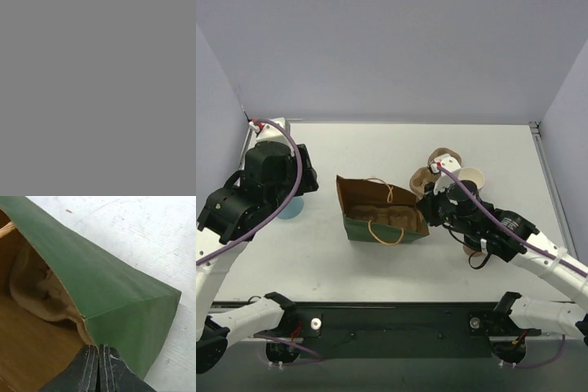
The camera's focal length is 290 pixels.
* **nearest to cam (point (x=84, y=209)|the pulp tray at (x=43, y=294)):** the pulp tray at (x=43, y=294)
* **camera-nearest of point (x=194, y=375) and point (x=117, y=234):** point (x=194, y=375)
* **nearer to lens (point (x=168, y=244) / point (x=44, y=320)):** point (x=44, y=320)
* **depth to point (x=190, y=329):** 38.7 centimeters
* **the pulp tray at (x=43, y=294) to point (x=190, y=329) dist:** 19.8 centimeters
